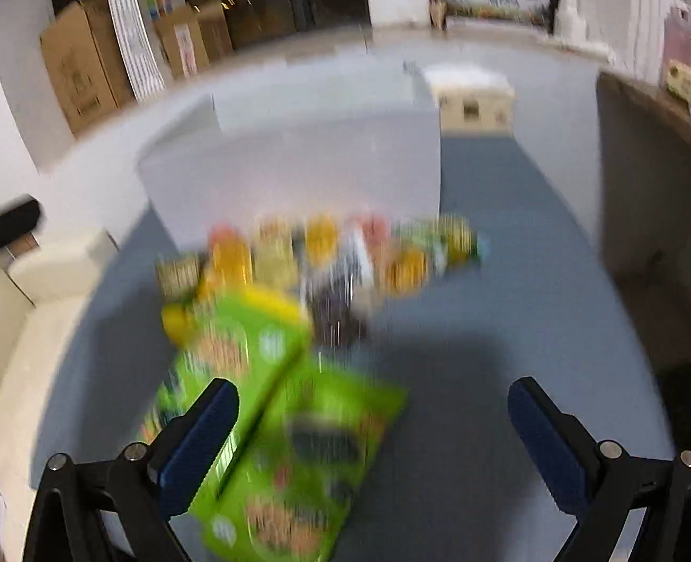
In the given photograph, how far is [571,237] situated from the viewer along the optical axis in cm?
25.7

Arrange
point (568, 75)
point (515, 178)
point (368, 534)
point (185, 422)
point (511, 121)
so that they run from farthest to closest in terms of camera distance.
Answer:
1. point (568, 75)
2. point (511, 121)
3. point (515, 178)
4. point (368, 534)
5. point (185, 422)

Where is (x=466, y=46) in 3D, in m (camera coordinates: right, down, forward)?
(0.197, -0.406, 0.424)

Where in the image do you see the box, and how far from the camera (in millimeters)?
(296, 166), 260 millimeters

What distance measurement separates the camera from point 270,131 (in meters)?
0.234

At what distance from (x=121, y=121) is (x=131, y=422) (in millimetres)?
626

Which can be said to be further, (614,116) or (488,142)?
(614,116)

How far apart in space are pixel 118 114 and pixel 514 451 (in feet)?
3.118

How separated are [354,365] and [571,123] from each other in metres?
0.660

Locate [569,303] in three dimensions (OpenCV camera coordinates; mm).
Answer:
(175, 17, 212)

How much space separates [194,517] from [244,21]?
3.993 feet

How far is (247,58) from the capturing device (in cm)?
60.4

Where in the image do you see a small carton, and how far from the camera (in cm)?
[474, 106], 37.9 cm

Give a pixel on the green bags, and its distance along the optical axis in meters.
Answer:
[290,440], 0.163 meters

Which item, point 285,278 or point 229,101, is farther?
point 229,101

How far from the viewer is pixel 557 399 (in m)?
0.168

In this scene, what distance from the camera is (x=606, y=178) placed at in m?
0.574

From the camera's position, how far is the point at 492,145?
0.390m

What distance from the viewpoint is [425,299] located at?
24.0cm

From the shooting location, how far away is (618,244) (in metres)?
0.722
